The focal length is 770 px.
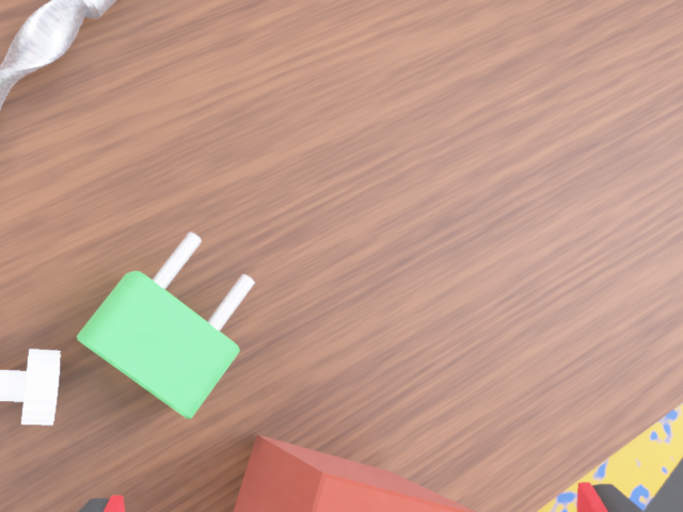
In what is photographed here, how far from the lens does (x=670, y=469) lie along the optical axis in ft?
0.941

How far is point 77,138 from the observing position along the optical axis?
0.696ft

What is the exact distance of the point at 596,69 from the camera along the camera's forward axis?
0.283 m

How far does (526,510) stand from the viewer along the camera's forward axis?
26.1cm

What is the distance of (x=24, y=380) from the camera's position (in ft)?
0.628

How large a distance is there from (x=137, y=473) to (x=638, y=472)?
17.8 centimetres

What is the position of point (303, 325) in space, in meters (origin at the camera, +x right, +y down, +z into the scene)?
(-0.012, 0.021, 0.235)

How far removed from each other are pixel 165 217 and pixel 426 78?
0.099 metres

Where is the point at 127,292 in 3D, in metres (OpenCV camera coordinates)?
(-0.054, 0.009, 0.191)

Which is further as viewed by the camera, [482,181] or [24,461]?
[482,181]

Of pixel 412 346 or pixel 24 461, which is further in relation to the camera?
pixel 412 346

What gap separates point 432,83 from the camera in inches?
10.11

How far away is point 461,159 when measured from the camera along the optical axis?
25.9 centimetres

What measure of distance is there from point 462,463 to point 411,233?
77 mm

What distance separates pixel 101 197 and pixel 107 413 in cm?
6.0

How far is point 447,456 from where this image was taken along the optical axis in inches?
9.87
